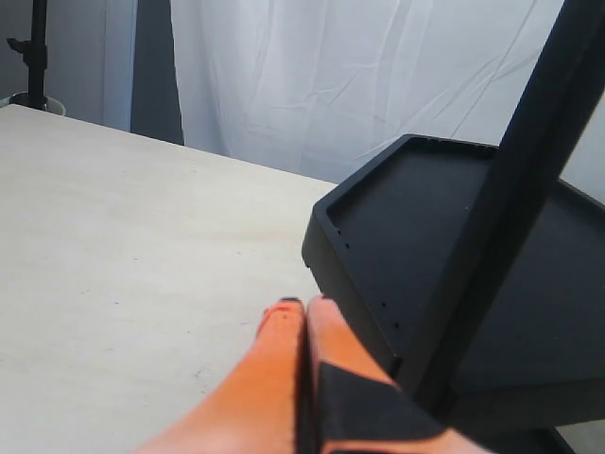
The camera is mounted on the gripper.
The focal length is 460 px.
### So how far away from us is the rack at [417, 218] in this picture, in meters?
Around 0.316 metres.

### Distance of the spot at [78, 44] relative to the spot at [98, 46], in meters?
Around 0.037 metres.

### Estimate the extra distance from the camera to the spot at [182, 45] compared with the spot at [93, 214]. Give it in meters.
Around 0.289 metres.

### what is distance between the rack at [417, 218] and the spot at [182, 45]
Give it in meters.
Around 0.617 metres.

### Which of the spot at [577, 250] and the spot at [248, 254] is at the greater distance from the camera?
The spot at [248, 254].

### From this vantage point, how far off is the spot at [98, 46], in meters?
Around 0.870 metres.

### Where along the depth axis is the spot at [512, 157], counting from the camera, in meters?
Around 0.153 metres.

